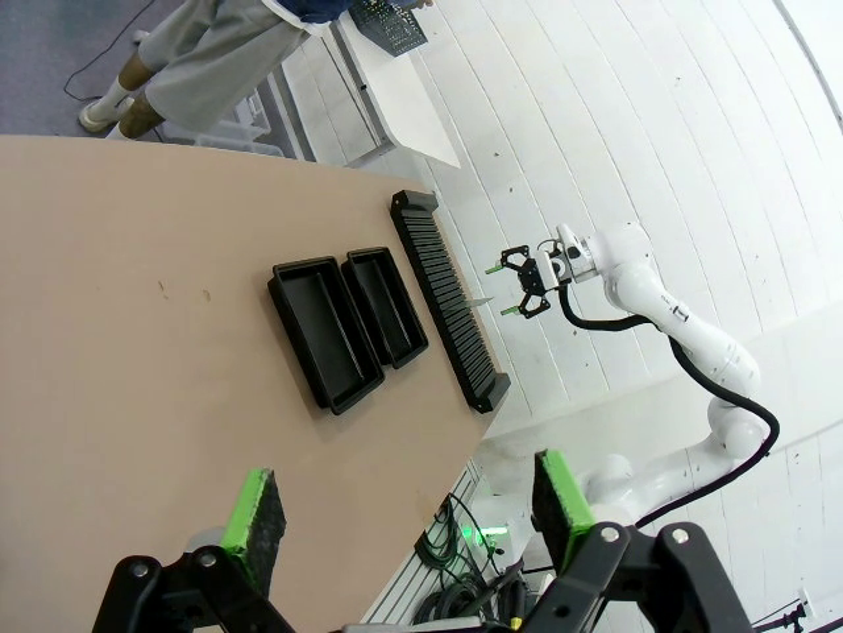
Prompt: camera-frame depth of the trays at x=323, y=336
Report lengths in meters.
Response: Around 0.618 meters.

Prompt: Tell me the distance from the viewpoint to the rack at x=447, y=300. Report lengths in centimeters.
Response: Around 99.1 centimeters.

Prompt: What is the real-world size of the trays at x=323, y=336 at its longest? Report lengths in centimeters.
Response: Around 19.2 centimeters.

